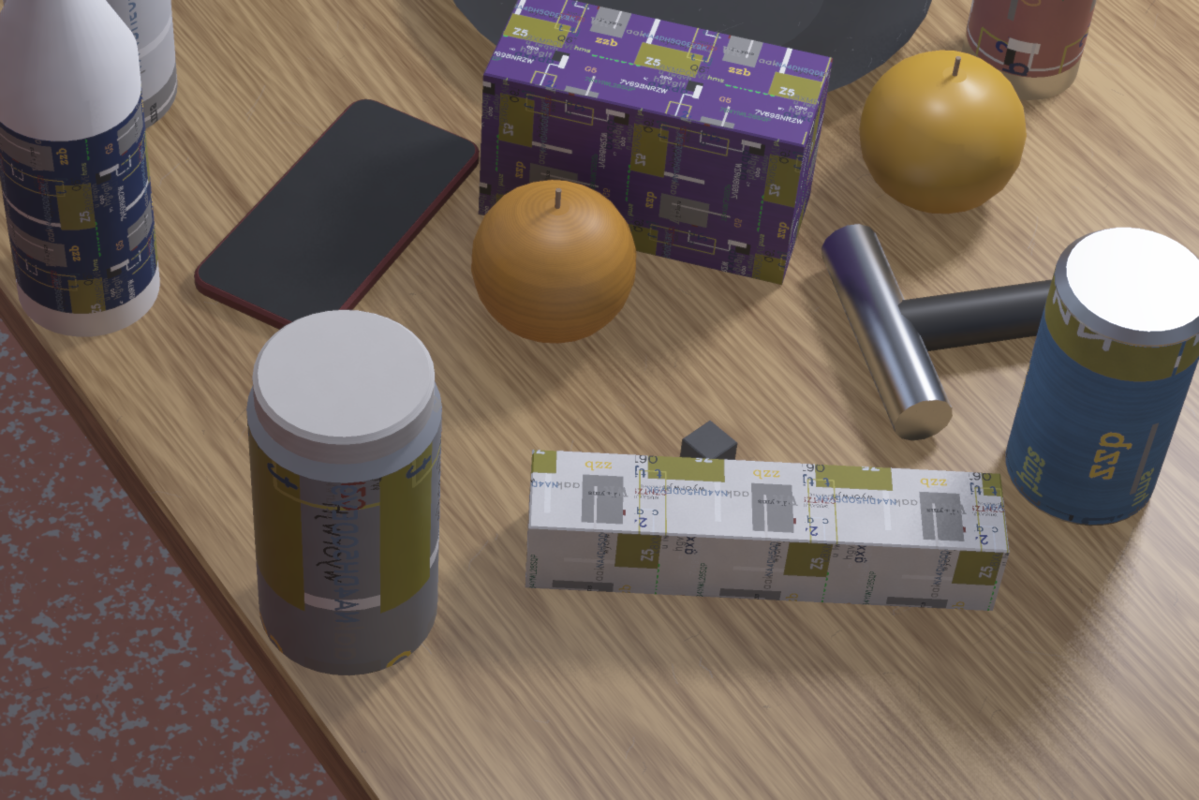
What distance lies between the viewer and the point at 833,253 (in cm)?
119.1

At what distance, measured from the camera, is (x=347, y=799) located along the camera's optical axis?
3.394ft

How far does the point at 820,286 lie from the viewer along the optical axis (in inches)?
47.43

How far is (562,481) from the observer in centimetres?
106.3

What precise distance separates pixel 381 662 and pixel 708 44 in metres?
0.332

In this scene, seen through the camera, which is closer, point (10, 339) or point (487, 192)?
point (487, 192)

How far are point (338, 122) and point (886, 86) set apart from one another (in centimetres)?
26.2

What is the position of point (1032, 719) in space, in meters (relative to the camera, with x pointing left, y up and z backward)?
(-0.175, -0.129, -1.048)

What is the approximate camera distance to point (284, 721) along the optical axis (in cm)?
184.9

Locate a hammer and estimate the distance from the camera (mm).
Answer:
(919, 327), 1160 mm

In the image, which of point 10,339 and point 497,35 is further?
point 10,339

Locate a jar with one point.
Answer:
[346, 491]

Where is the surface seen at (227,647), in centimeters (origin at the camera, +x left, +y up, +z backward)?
(27.1, -18.0, -188.9)

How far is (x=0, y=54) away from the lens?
1.054 metres

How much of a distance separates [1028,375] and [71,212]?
1.346 ft

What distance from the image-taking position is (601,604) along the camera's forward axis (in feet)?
3.524

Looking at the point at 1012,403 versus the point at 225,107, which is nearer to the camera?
the point at 1012,403

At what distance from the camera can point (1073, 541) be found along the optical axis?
3.647ft

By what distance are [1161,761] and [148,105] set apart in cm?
55.7
